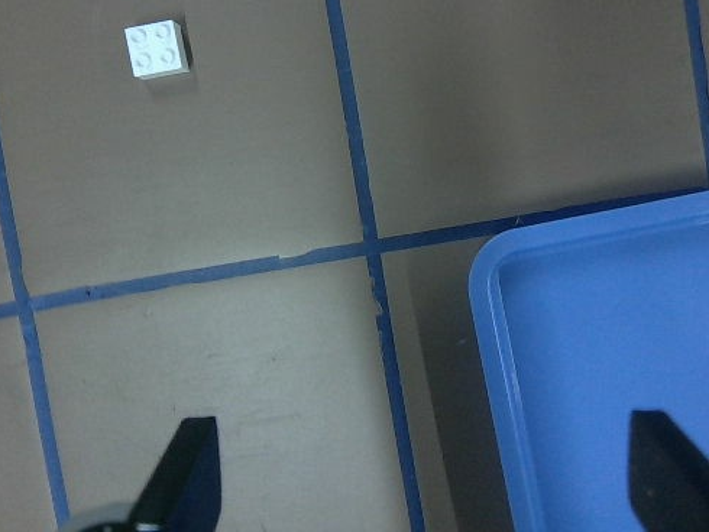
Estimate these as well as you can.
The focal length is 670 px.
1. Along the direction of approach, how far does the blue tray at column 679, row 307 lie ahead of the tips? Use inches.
11.8 in
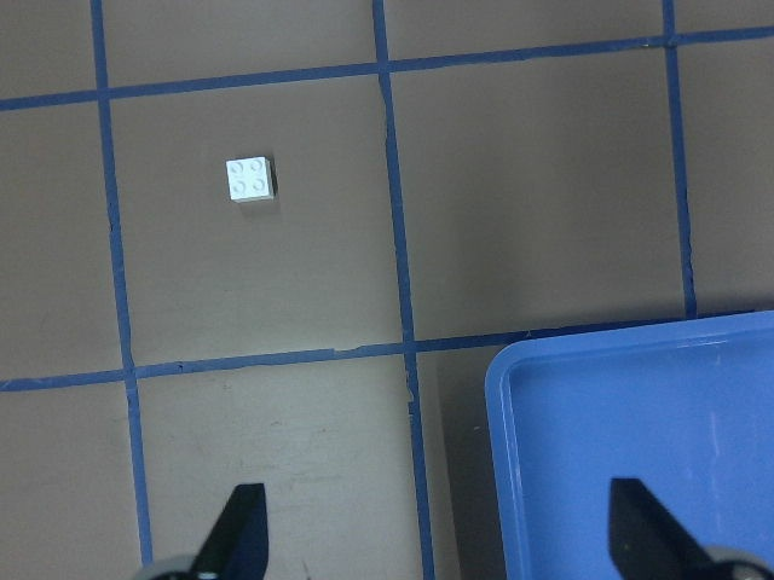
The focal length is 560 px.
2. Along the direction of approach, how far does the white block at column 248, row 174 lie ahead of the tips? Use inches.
12.3 in
